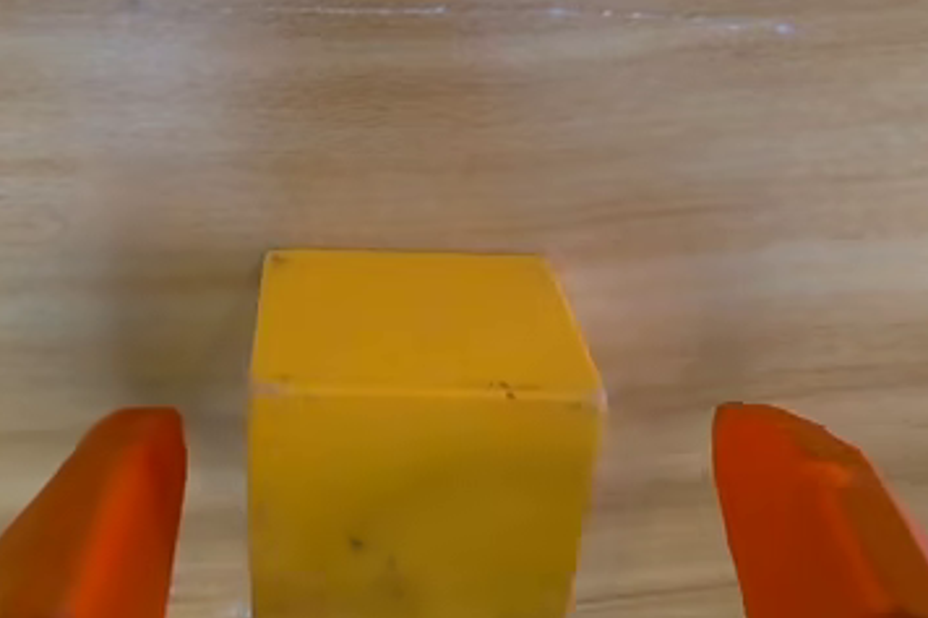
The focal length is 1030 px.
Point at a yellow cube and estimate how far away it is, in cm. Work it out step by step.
Location: (428, 402)
Edges: (251, 448), (595, 448)
Apparent size = 595 - 251 = 344 px
True size ≈ 3.9 cm
Distance = focal length · true size / apparent size = 1030 · 3.9 / 344 = 11.7 cm
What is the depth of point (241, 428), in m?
0.16
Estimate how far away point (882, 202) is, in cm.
14.8
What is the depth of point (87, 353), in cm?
15.1
